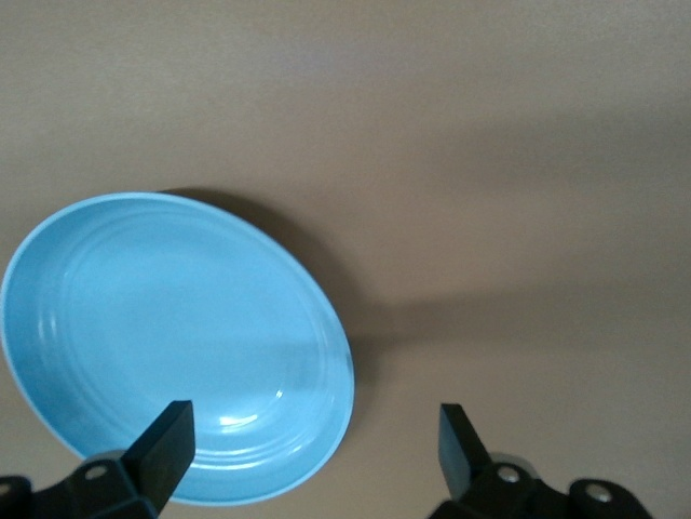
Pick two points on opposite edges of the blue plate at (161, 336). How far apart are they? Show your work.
True size ≈ 19.5 cm
Edges: (7, 266), (346, 425)
Size in pixels = √((346 - 7)² + (425 - 266)²) = 374 px
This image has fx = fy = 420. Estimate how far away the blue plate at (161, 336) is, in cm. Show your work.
Depth = focal length · true size / size in pixels = 420 · 19.5 / 374 = 21.9 cm
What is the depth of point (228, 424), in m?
0.258
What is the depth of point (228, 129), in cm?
20.0
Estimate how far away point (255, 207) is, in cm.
21.2
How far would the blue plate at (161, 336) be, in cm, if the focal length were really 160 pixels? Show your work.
Depth = focal length · true size / size in pixels = 160 · 19.5 / 374 = 8.3 cm
